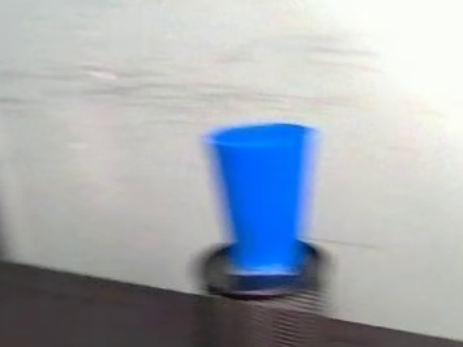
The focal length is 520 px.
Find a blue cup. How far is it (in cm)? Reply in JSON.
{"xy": [261, 158], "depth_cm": 28.2}
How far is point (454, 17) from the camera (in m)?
0.530
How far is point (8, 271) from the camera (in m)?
0.581
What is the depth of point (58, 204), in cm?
93.9
